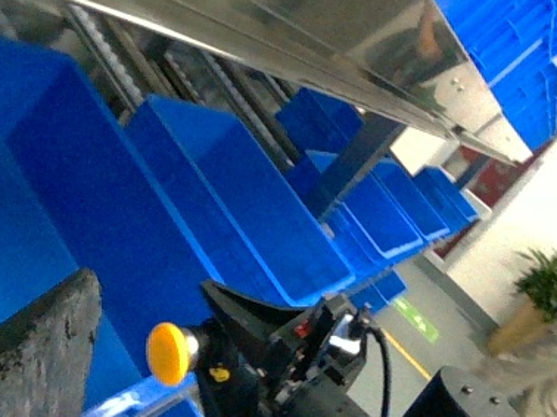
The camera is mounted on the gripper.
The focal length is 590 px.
Question: Looking down the gripper's axis, how far ahead of the tips is the yellow button? Roughly is fine.
Answer: 18 centimetres

Question: How much lateral travel brings the tool tip in line with the yellow button? Roughly is fine.
Answer: left: 8 centimetres

